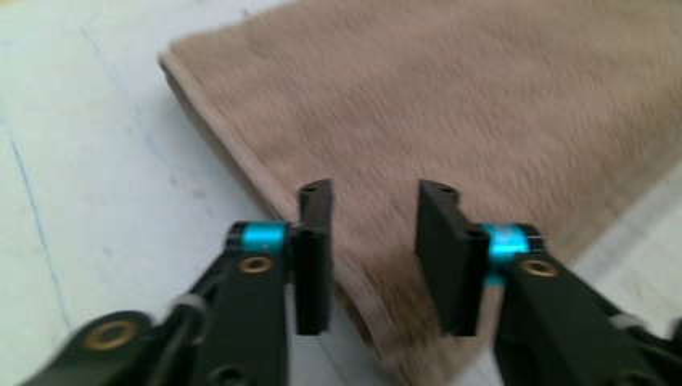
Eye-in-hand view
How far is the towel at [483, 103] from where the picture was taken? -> Roughly 0.168 m.
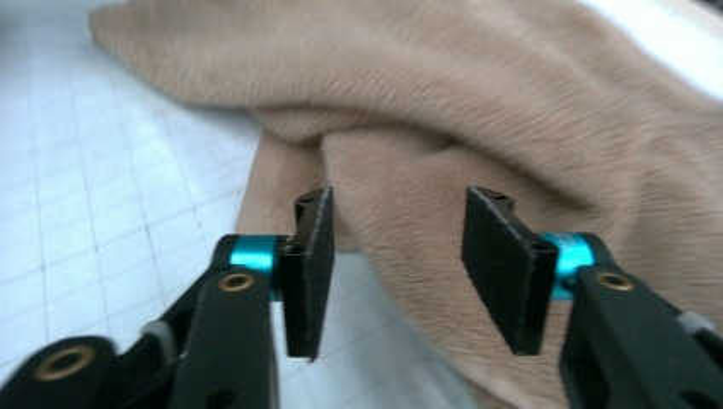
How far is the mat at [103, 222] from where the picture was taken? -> Roughly 0.186 m.
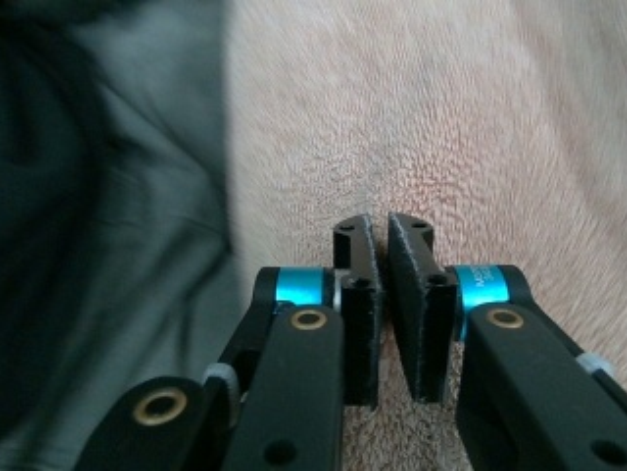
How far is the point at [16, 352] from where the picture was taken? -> Roughly 0.199 m.
